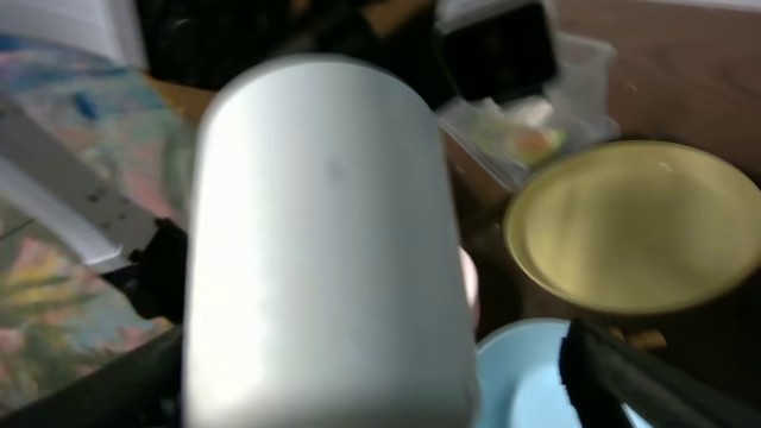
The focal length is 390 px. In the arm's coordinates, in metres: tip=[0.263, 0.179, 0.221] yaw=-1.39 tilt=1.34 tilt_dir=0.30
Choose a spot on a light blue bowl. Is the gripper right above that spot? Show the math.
Light blue bowl: at (524, 397)
Where the gripper would land: (376, 353)
Offset right in the image ≈ 0.007 m
Offset up in the image ≈ 0.079 m (measured parallel to the ground, though from here the point appears below the landing spot)
Image right, in the arm's axes = (cos(yaw), sin(yaw)) = (cos(-1.39), sin(-1.39)) = (0.180, -0.984)
Image up, in the arm's axes = (-sin(yaw), cos(yaw)) = (0.984, 0.180)
Move = offset right × image right + offset up × image up = 0.007 × (0.180, -0.984) + 0.079 × (0.984, 0.180) = (0.079, 0.007) m
Goal = tip + move = (0.263, 0.179) + (0.079, 0.007) = (0.342, 0.186) m
Distance to move = √(0.079² + 0.007²) = 0.079 m
Lined up (within 0.02 m)? 0.079 ≥ 0.02, so no
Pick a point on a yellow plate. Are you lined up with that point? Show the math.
Yellow plate: at (633, 221)
Where the gripper would land: (376, 353)
Offset right in the image ≈ 0.139 m
Offset up in the image ≈ 0.205 m
Image right, in the arm's axes = (cos(yaw), sin(yaw)) = (cos(-1.39), sin(-1.39)) = (0.180, -0.984)
Image up, in the arm's axes = (-sin(yaw), cos(yaw)) = (0.984, 0.180)
Move = offset right × image right + offset up × image up = 0.139 × (0.180, -0.984) + 0.205 × (0.984, 0.180) = (0.227, -0.100) m
Goal = tip + move = (0.263, 0.179) + (0.227, -0.100) = (0.490, 0.079) m
Distance to move = √(0.227² + (-0.100)²) = 0.248 m
Lined up (within 0.02 m)? 0.248 ≥ 0.02, so no
